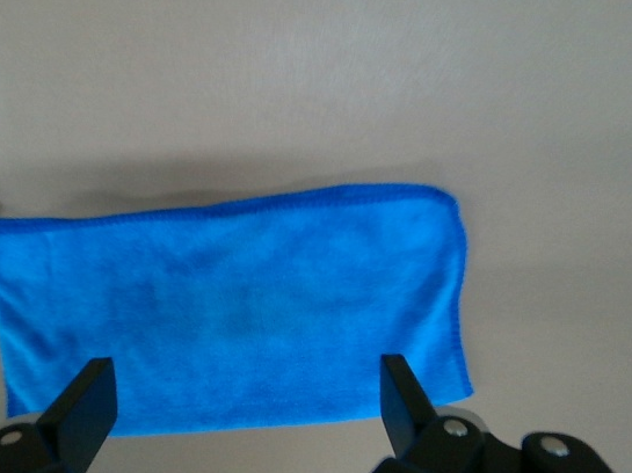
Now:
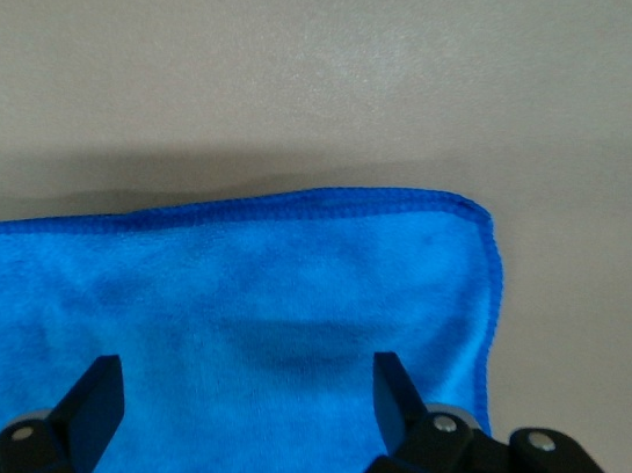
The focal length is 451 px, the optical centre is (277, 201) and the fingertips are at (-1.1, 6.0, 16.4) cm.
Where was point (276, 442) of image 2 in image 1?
[314, 362]
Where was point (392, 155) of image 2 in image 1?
[390, 160]
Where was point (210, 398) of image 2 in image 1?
[268, 333]
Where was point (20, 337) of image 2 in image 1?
[137, 293]
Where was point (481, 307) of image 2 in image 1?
[453, 263]
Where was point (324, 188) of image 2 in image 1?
[344, 185]
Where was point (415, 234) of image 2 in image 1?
[406, 215]
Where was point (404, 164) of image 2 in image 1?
[398, 166]
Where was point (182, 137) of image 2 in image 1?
[246, 152]
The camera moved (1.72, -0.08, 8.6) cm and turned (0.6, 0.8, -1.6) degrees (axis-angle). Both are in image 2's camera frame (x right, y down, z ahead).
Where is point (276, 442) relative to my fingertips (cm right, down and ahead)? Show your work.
In image 1: (314, 362)
Lens distortion: small
Without the rotation = (314, 362) rotated by (-0.6, -0.8, 1.6) degrees = (303, 368)
Disparity in y = 368 - 442 = -74 px
Pixels from centre = 368 - 201 = 167 px
Depth = (focal length * move down - pixels from centre * move ahead) / disparity = (451 * (-0.08) - 167 * 8.6) / (-74) = (-36.08 - 1436.2) / (-74) = -1472.28 / (-74) = 19.9 cm
Right of the camera = (x - centre x) * depth / focal length = (276 - 277) * 19.9 / 451 = 0.0 cm
Down from the camera = (y - centre y) * depth / focal length = (442 - 201) * 19.9 / 451 = 10.6 cm
Offset = (right, down, depth) - fingertips = (0.0, 10.6, 19.9) - (-1.1, 6.0, 16.4) = (1.1, 4.6, 3.5) cm
Between the fingers? no
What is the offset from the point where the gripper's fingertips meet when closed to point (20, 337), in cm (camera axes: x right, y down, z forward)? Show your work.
In image 1: (137, 293)
Lens distortion: small
Without the rotation = (137, 293) rotated by (-0.6, -0.8, 1.6) degrees = (127, 294)
Disparity in x = 127 - 20 = 107 px
Pixels from centre = 127 - 277 = -150 px
Depth = (focal length * move right - pixels from centre * move ahead) / disparity = (451 * 1.72 - (-150) * 8.6) / 107 = (775.72 - (-1290)) / 107 = 2065.72 / 107 = 19.3 cm
Right of the camera ≈ -11.2 cm
Down from the camera ≈ 5.9 cm
Offset = (right, down, depth) - fingertips = (-11.2, 5.9, 19.3) - (-1.1, 6.0, 16.4) = (-10.1, -0.1, 2.9) cm
Between the fingers? no
